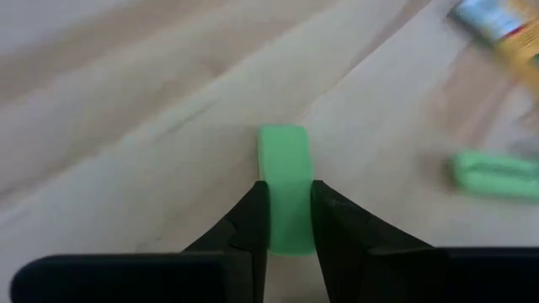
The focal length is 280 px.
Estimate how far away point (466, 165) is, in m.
0.138
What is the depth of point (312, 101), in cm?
15.0
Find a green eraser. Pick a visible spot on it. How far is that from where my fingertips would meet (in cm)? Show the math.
Where the fingertips would meet: at (294, 195), depth ≈ 10.9 cm
Green eraser: at (285, 165), depth ≈ 11.5 cm
Forward = object depth − fingertip depth = 11.5 − 10.9 = 0.6 cm
Right of the fingertips ≈ -0.4 cm
Down from the fingertips ≈ -1.2 cm
Distance = √(forward² + right² + down²) = √(0.6² + (-0.4)² + (-1.2)²) = 1.4 cm
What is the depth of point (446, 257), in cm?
3.7
